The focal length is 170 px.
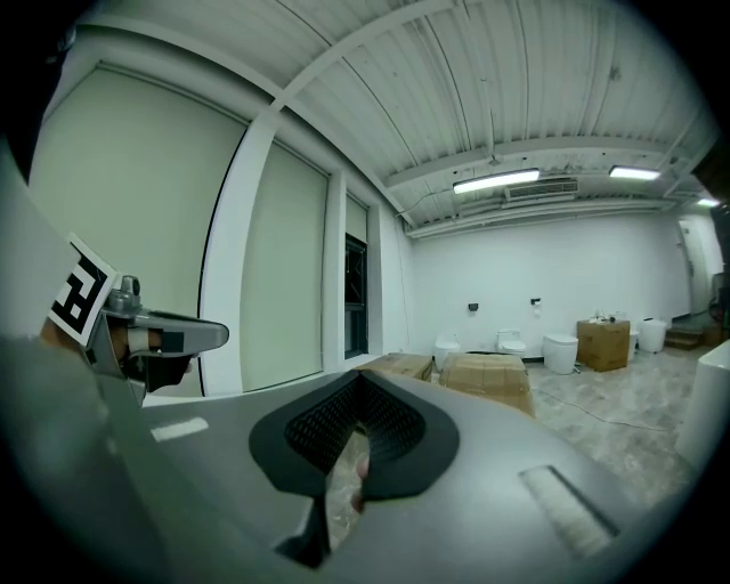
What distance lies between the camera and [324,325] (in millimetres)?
1512

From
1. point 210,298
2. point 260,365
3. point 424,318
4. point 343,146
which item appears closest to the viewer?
point 210,298

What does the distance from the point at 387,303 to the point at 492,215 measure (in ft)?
7.161

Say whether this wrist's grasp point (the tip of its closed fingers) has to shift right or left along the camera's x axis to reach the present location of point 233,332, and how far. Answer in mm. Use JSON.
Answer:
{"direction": "left", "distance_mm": 689}

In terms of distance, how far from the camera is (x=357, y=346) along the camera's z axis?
2.193m

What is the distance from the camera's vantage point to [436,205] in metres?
2.689

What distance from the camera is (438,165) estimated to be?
1.706 metres

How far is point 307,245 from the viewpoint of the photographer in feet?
4.821

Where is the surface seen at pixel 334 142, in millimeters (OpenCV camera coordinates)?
(-274, -1463, 1401)

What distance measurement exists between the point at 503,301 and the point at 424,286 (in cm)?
138.2

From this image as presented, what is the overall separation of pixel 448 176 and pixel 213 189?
8.527ft

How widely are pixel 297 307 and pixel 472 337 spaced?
8.999 feet

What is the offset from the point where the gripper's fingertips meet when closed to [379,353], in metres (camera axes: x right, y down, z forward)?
(0.213, 0.727, 1.947)

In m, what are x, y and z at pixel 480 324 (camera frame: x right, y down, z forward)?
(1.959, 0.579, 2.521)

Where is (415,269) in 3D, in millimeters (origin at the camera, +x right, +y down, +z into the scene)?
(1026, -383, 3245)

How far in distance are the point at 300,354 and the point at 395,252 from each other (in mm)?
1947

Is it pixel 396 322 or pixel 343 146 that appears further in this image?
pixel 396 322

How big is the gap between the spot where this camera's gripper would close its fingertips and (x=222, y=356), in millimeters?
999

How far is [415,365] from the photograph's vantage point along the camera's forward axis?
1.335 metres

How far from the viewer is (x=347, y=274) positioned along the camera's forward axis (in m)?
2.140

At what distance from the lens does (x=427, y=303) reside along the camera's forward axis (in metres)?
3.061

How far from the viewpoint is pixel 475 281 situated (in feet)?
8.691

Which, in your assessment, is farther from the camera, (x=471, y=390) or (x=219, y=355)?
(x=471, y=390)

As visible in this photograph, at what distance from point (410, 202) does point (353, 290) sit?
1.774 meters

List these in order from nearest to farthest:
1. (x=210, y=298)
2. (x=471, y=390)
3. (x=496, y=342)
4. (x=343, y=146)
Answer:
(x=210, y=298), (x=471, y=390), (x=343, y=146), (x=496, y=342)

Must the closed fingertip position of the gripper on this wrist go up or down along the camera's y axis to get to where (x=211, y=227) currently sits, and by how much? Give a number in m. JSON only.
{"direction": "up", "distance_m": 0.436}

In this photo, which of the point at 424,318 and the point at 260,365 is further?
the point at 424,318
